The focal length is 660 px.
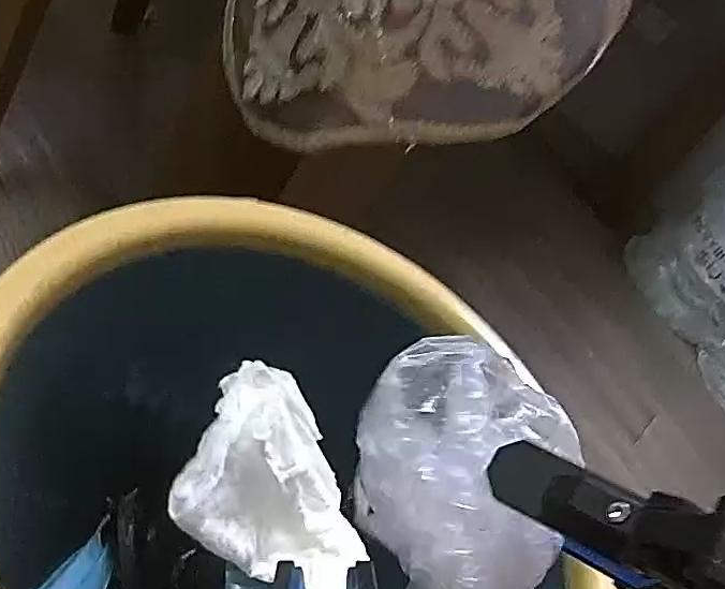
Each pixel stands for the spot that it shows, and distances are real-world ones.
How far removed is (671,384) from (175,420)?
96.3 centimetres

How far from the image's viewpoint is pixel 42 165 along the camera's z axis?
24.98 inches

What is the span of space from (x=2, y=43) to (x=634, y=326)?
1042 millimetres

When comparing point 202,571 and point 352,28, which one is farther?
point 202,571

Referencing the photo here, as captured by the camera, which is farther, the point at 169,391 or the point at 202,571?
the point at 202,571

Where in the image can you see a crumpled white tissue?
[262,476]

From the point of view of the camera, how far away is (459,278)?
888mm

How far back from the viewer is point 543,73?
0.916ft

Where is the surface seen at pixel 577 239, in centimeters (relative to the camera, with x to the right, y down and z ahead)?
(40.9, -11.5, 122.2)

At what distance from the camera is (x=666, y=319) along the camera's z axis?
119.7 cm

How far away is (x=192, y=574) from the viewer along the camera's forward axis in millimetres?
345

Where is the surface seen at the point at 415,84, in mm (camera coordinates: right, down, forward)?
(24, -96, 289)

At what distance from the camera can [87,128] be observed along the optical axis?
0.712 m

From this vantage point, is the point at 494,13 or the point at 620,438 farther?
the point at 620,438

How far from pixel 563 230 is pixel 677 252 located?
229 mm

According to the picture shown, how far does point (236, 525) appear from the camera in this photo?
0.142 meters

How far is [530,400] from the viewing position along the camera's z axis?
18.5cm

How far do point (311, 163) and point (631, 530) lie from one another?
0.794 feet
